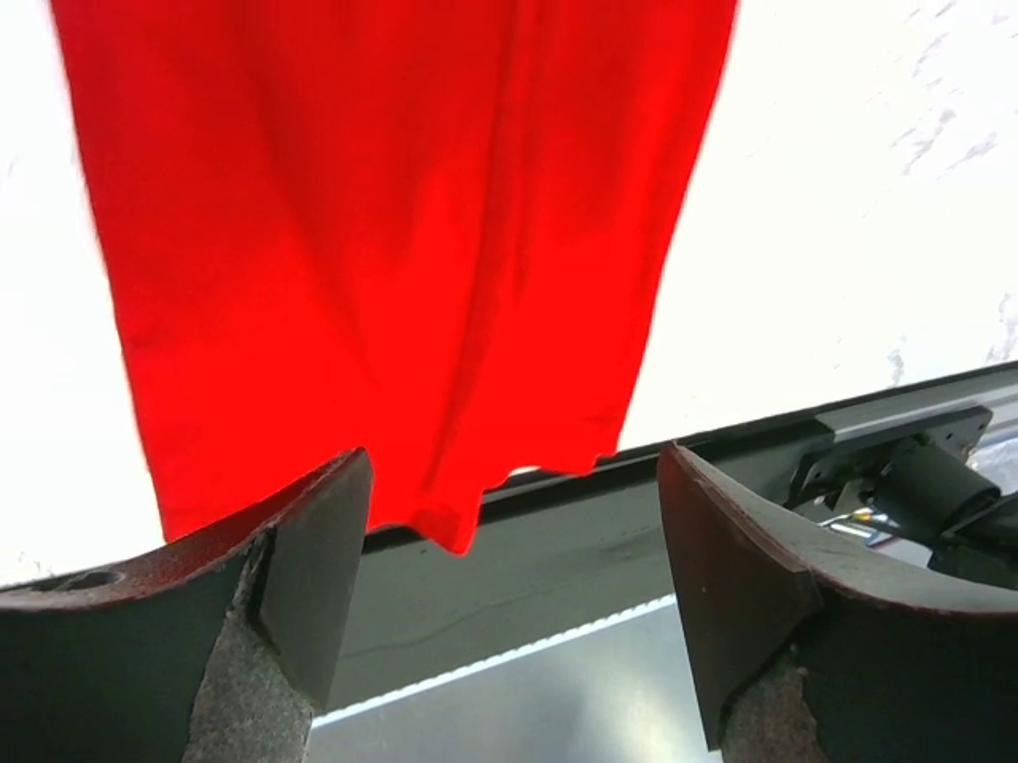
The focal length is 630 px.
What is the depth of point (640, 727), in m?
0.521
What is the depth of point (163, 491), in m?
0.236
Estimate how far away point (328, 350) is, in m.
0.232
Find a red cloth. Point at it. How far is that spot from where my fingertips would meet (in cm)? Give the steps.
Where the fingertips would meet: pixel (510, 462), depth ≈ 14.9 cm
Red cloth: pixel (387, 218), depth ≈ 21.2 cm
Forward = object depth − fingertip depth = 21.2 − 14.9 = 6.3 cm
Right of the fingertips ≈ -4.3 cm
Down from the fingertips ≈ -7.5 cm
Straight-line distance = √(forward² + right² + down²) = √(6.3² + (-4.3)² + (-7.5)²) = 10.7 cm
